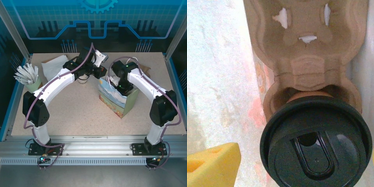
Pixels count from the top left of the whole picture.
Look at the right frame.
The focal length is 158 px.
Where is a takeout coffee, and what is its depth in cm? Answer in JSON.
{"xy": [315, 149], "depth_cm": 10.3}
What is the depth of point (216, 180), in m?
0.07
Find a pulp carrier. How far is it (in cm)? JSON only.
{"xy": [305, 54], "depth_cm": 14.9}
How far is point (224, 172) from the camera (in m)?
0.08
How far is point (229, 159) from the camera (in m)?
0.08
